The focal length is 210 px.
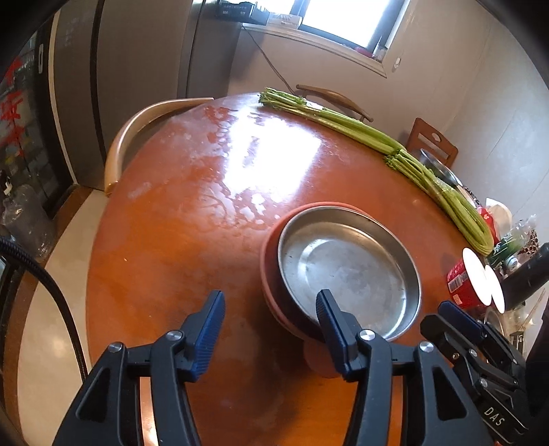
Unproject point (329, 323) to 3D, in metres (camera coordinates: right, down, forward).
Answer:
(0.027, 0.039, 0.090)

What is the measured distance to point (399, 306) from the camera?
0.483 ft

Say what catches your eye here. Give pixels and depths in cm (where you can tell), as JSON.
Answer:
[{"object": "brown round table", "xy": [192, 213], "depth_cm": 20.5}, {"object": "white lid", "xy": [478, 277]}, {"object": "round steel plate", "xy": [347, 271], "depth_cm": 16.9}, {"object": "wider pink dish", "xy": [269, 254], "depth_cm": 15.3}]

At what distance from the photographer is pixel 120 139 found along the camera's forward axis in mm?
304

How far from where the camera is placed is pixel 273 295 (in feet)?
0.448

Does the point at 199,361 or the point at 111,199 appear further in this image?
the point at 111,199

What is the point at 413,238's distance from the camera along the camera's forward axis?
0.971 ft

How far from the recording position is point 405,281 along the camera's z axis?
0.163m

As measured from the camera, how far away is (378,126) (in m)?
1.139

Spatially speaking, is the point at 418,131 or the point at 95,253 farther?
the point at 418,131

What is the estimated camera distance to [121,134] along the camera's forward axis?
309 mm

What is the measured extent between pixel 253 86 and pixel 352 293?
136.1 centimetres

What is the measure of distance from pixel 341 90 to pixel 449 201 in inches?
40.82

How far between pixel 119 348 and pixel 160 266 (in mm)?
110

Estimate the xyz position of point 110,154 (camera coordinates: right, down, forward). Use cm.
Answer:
(-30.1, -15.9, 28.1)

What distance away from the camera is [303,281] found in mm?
156

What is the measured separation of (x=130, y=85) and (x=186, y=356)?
0.945 metres

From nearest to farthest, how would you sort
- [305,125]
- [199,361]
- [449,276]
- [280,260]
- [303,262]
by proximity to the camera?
[199,361] → [280,260] → [303,262] → [449,276] → [305,125]
